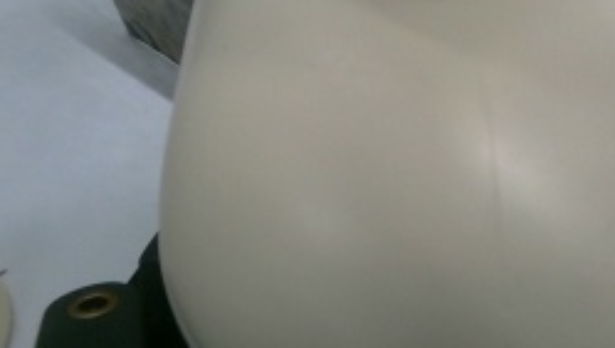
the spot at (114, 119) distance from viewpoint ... 29 centimeters
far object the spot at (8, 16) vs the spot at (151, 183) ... The spot at (8, 16)
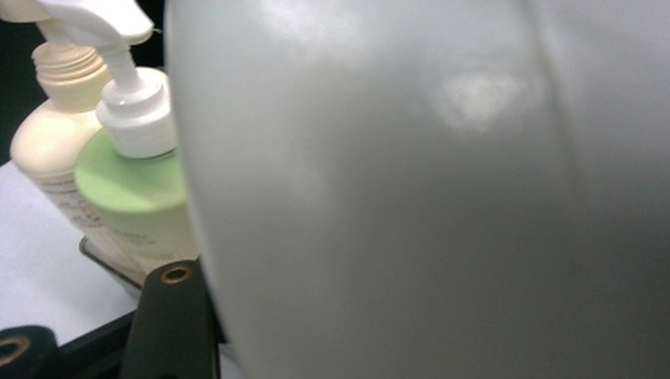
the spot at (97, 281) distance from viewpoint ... 32 centimeters
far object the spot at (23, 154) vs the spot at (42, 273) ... The spot at (42, 273)
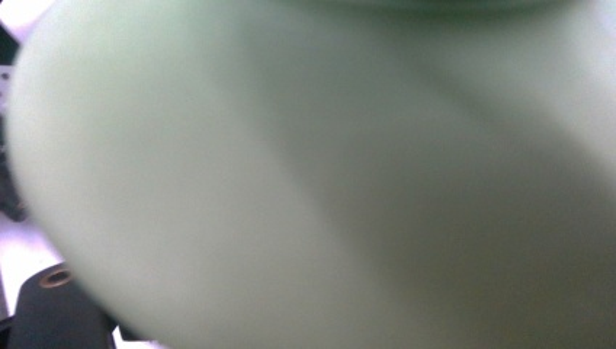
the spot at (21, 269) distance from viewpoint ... 28 centimeters
